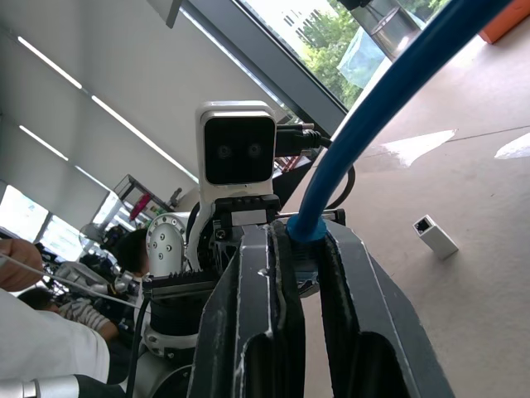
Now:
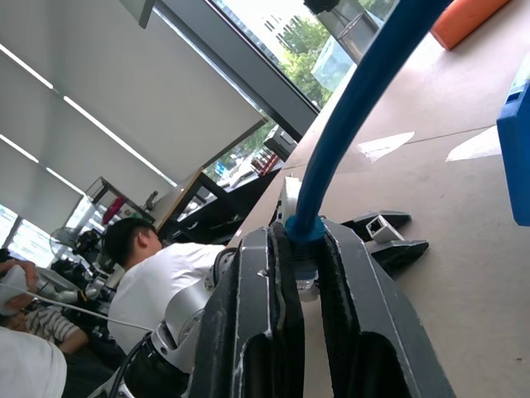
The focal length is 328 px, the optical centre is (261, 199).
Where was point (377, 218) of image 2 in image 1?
[424, 217]
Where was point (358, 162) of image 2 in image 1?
[396, 160]
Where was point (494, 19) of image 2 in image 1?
out of view
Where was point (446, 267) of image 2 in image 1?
[501, 267]
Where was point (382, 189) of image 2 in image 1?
[424, 187]
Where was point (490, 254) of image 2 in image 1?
out of view
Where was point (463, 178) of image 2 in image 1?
[515, 177]
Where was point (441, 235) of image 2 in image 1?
[493, 235]
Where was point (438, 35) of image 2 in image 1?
hidden
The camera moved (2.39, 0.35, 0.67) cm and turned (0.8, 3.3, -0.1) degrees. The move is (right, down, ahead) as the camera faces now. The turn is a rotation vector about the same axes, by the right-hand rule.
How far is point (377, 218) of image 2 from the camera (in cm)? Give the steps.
Same point in image 1: (424, 217)
Lens distortion: small
Without the rotation = (424, 217) rotated by (-0.8, -3.3, 0.1) degrees = (401, 221)
Disparity in x = 401 − 377 = 24 px
Pixels from centre = 401 − 261 = 140 px
Depth = (focal length × move right − pixels from centre × move ahead) ÷ disparity = (328 × 2.39 − 140 × 0.67) ÷ 24 = (783.92 − 93.8) ÷ 24 = 690.12 ÷ 24 = 28.8 cm
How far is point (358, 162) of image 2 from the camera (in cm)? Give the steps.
Same point in image 1: (396, 160)
Lens distortion: small
Without the rotation = (396, 160) rotated by (-0.8, -3.3, 0.1) degrees = (374, 166)
Disparity in x = 374 − 358 = 16 px
Pixels from centre = 374 − 261 = 113 px
Depth = (focal length × move right − pixels from centre × move ahead) ÷ disparity = (328 × 2.39 − 113 × 0.67) ÷ 16 = (783.92 − 75.71) ÷ 16 = 708.21 ÷ 16 = 44.3 cm
